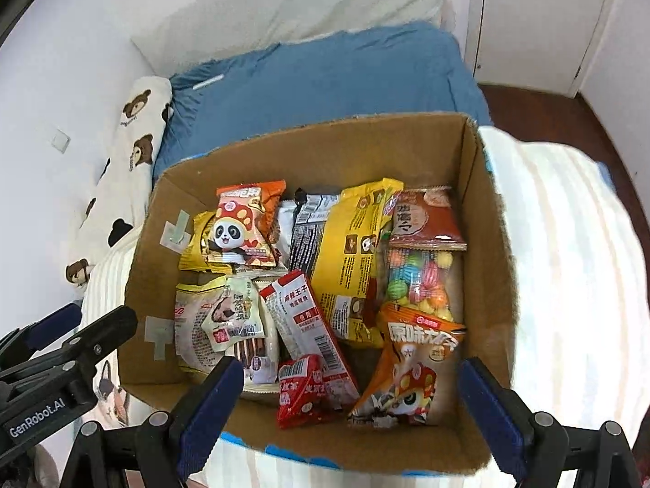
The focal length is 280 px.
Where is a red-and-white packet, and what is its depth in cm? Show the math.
Position in the image: (289, 299)
Edge pixels: (279, 278), (342, 408)
Apparent size = √((342 - 279)² + (408 - 278)²) = 144 px
True size ≈ 13.2 cm
Distance = focal length · true size / apparent size = 280 · 13.2 / 144 = 25.7 cm
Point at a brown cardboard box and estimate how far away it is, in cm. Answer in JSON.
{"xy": [424, 149], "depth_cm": 23.1}
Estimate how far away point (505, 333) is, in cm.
15.2
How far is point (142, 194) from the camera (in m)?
0.875
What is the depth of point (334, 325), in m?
0.241
